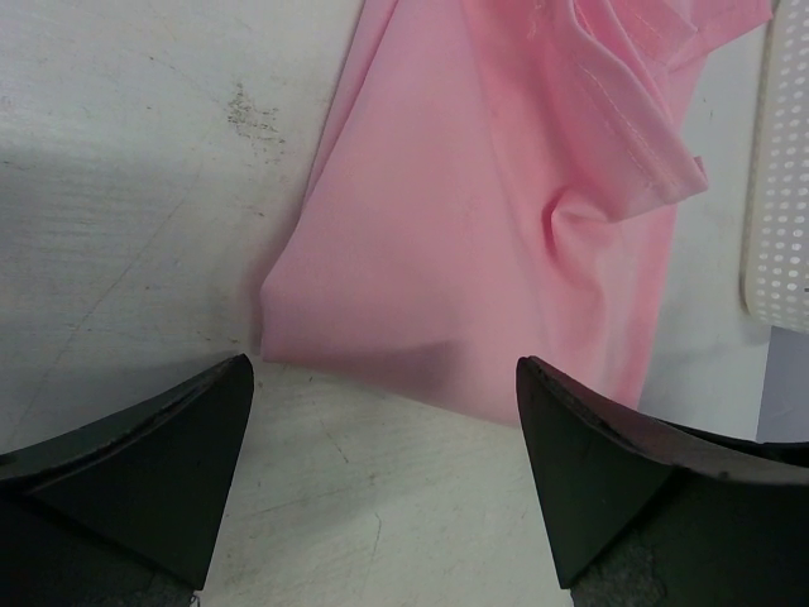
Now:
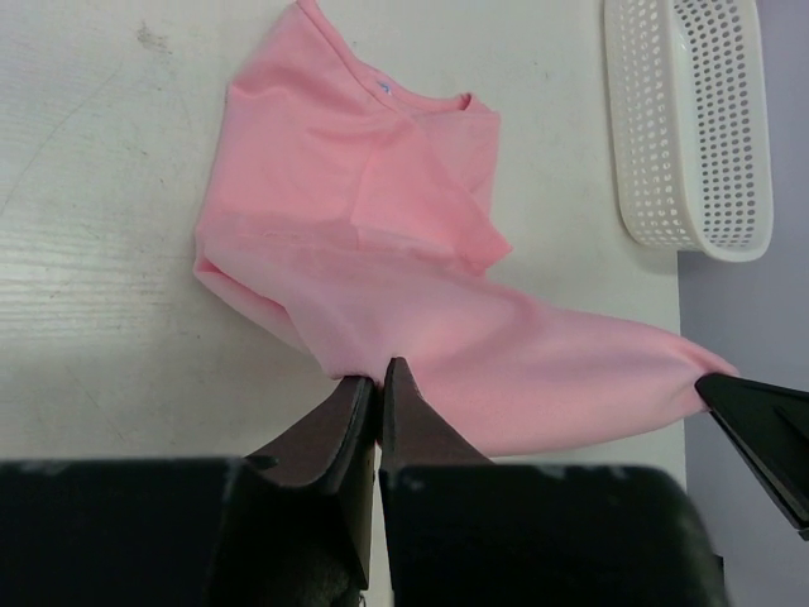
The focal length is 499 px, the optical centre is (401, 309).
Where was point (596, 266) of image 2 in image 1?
[711, 356]
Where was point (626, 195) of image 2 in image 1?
[758, 271]
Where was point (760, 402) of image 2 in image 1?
moved
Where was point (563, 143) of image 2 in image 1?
[709, 209]
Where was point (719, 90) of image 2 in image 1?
out of view
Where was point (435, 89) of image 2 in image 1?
hidden
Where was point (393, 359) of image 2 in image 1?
moved
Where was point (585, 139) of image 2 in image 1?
[728, 200]
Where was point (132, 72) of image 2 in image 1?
[215, 188]
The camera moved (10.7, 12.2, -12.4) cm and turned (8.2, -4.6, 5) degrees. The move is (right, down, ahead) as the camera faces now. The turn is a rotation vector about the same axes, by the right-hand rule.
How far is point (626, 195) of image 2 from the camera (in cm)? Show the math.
Match in image 1: (758, 271)
Lens distortion: small
Without the rotation = (758, 271) rotated by (-8.2, 4.6, -5) degrees = (818, 308)
Parallax in x = 818 − 626 = 192 px
Pixels from centre = 818 − 401 = 417 px
Depth = (focal length × move right − pixels from centre × move ahead) / parallax = (499 × 10.7 − 417 × (-12.4)) / 192 = (5339.3 − (-5170.8)) / 192 = 10510.1 / 192 = 54.7 cm
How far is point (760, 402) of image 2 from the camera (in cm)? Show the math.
Match in image 1: it moved, so can't triangulate
Depth by eye ≈ 25.1 cm
